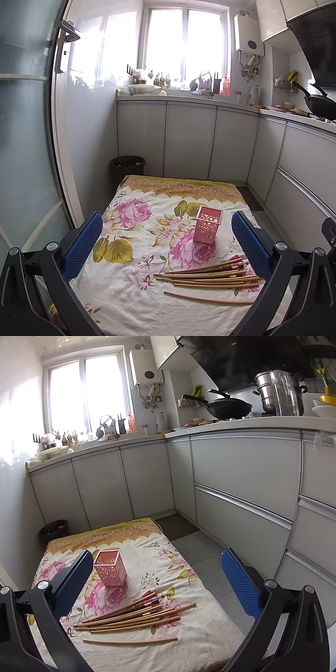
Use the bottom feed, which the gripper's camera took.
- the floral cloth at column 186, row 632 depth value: 28.1 cm
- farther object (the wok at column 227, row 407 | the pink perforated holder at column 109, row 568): The wok
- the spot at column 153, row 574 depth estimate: 49.1 cm
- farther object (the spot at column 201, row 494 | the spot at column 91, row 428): The spot at column 91, row 428
